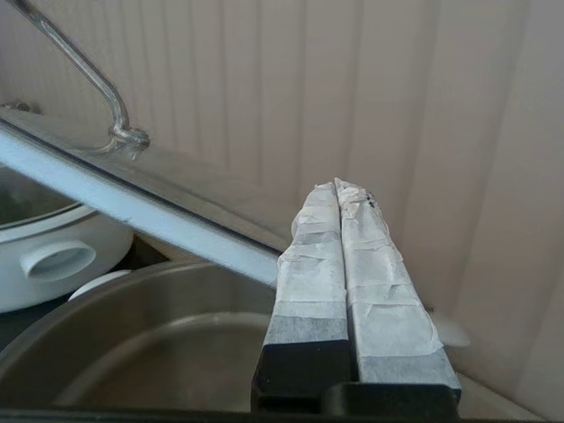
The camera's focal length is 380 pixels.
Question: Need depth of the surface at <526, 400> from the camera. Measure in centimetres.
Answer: 33.6 centimeters

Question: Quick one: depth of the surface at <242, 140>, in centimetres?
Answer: 53.7 centimeters

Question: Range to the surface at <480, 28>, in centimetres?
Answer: 28.0 centimeters

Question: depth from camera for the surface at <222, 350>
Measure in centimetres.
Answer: 41.4 centimeters

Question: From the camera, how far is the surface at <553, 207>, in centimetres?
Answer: 27.6 centimeters

